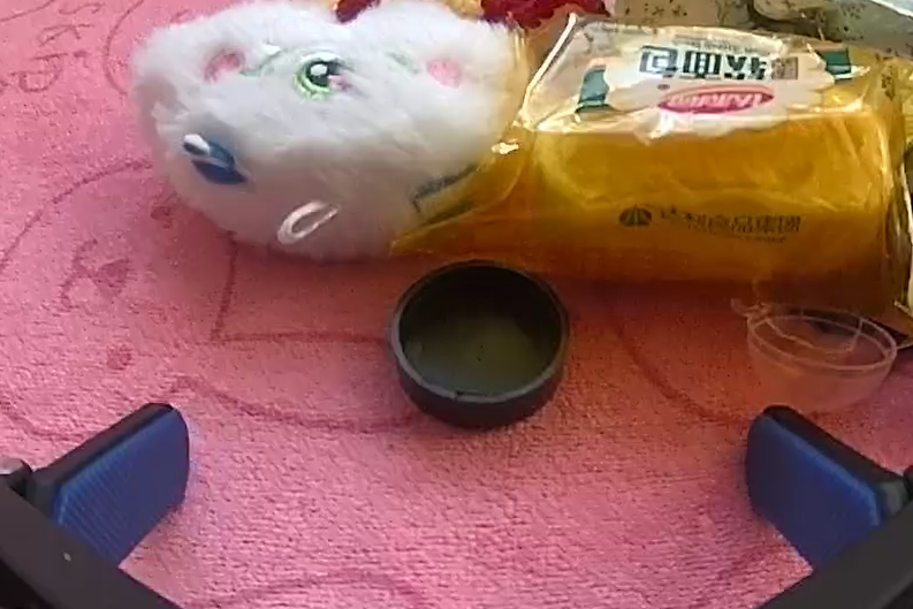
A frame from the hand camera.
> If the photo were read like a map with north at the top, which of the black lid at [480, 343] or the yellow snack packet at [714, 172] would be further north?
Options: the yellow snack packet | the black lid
the yellow snack packet
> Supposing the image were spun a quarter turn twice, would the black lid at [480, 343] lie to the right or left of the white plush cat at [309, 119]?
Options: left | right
left
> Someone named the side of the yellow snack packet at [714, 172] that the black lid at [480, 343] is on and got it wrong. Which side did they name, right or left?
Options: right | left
right
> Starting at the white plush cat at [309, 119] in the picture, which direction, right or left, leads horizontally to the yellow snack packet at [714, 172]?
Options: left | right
right
